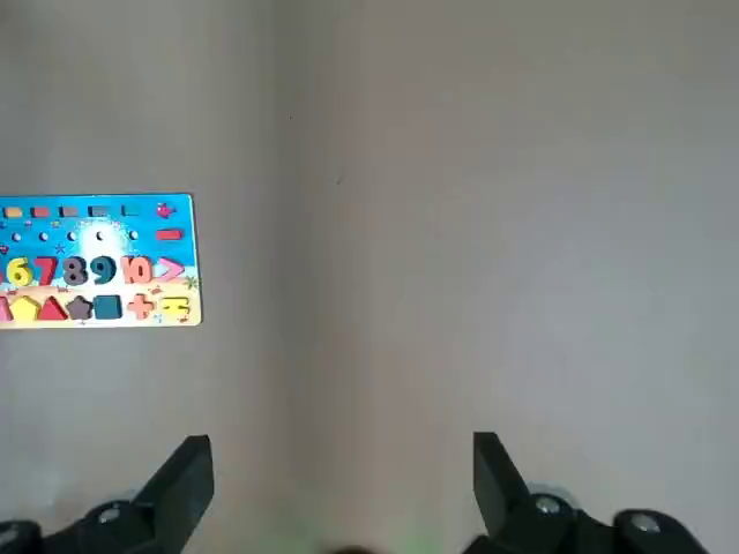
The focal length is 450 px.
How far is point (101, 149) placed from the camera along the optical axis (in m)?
0.579

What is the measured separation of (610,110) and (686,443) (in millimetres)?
488

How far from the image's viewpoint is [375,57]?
55.9 centimetres

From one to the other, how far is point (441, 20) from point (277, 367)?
50.3 centimetres

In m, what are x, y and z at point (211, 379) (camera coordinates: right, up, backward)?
(-0.225, -0.142, -0.631)

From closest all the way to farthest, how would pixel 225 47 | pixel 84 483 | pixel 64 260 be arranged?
pixel 225 47, pixel 64 260, pixel 84 483

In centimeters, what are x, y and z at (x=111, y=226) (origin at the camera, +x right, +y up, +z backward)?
(-34.6, 7.0, -59.3)

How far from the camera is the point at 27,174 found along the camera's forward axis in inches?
23.01

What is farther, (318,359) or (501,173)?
(318,359)

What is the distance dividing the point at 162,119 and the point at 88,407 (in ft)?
1.382

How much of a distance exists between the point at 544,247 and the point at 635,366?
0.719 ft

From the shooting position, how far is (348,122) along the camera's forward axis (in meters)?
0.573

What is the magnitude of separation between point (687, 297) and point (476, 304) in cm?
29.1

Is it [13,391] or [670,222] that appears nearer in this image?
[670,222]

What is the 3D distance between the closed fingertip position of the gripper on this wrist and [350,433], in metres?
0.518

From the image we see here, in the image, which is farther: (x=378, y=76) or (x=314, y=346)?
(x=314, y=346)

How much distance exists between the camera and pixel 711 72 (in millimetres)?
559

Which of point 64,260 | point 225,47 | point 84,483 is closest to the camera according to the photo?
point 225,47

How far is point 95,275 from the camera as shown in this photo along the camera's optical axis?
1.980 ft

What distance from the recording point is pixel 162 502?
108mm

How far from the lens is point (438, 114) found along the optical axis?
57.0 cm

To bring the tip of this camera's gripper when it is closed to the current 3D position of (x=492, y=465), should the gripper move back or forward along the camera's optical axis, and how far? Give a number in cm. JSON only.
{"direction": "back", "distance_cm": 4.1}

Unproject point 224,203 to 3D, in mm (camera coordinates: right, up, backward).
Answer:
(-193, 100, -590)

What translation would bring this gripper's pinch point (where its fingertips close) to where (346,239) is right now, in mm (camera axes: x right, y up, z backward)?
(-23, 107, -442)

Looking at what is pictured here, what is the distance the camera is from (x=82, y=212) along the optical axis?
0.589 m

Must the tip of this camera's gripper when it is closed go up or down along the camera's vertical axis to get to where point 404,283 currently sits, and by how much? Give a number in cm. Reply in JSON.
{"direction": "up", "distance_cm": 4.9}

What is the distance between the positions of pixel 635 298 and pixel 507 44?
1.239ft
